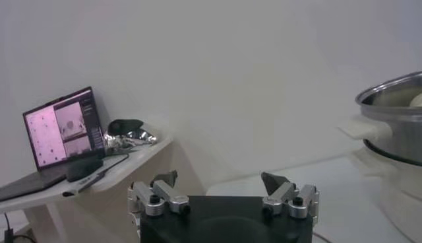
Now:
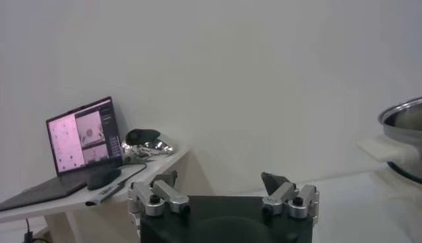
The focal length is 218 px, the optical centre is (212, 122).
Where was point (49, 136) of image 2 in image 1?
[27, 129]
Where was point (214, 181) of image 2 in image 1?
[200, 170]
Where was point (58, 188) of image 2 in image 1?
[37, 182]
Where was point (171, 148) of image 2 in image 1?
[155, 138]
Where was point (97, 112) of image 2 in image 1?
[77, 103]
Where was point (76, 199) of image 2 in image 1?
[55, 190]
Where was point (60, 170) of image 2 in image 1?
[40, 165]
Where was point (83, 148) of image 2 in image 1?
[64, 141]
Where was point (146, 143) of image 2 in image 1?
[129, 133]
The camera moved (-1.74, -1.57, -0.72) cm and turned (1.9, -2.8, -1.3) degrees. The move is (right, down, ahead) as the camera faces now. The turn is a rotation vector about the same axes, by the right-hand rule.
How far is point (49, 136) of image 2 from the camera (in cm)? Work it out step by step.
Match in image 1: (27, 129)
Lens distortion: small
Without the rotation = (27, 129) rotated by (-1.9, 2.8, 1.3) degrees = (44, 132)
Shift in x = 44 - 49 = -5 px, too small to triangulate
Estimated depth ~ 95.8 cm
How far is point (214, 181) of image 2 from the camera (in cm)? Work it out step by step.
Match in image 1: (200, 170)
Lens distortion: small
Without the rotation = (200, 170) rotated by (-1.9, 2.8, 1.3) degrees = (209, 177)
Shift in x = 209 - 214 = -5 px, too small to triangulate
Estimated depth ~ 78.8 cm
